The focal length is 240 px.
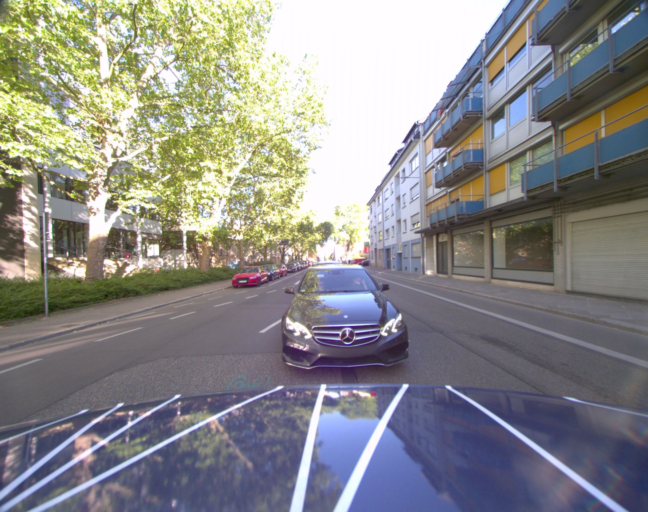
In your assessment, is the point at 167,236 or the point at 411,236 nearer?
the point at 411,236

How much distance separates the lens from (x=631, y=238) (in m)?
6.96

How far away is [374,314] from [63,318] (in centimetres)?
1024

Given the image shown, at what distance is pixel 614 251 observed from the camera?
24.2 ft

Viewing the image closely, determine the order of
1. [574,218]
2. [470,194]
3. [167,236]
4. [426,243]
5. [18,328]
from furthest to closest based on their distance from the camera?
[167,236], [426,243], [470,194], [574,218], [18,328]

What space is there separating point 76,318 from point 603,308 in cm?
1629

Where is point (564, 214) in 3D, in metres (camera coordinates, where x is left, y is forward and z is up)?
(-8.69, 8.82, 1.48)

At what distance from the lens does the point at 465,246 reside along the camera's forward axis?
660 inches

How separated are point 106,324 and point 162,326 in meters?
2.01

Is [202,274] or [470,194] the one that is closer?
[470,194]

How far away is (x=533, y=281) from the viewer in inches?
405

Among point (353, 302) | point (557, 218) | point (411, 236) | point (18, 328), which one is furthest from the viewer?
point (411, 236)

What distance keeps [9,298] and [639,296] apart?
59.8 feet

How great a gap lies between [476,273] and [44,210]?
27.0m

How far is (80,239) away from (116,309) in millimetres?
20261

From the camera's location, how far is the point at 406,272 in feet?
85.0

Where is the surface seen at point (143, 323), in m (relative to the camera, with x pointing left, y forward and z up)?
(5.54, 7.43, -2.09)

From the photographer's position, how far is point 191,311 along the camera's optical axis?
906cm

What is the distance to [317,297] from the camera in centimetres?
547

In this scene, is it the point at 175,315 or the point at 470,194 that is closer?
the point at 175,315

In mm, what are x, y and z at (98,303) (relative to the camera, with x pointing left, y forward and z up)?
(8646, 9252, -1843)

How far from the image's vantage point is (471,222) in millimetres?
14238

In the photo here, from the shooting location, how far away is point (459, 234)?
1597 cm
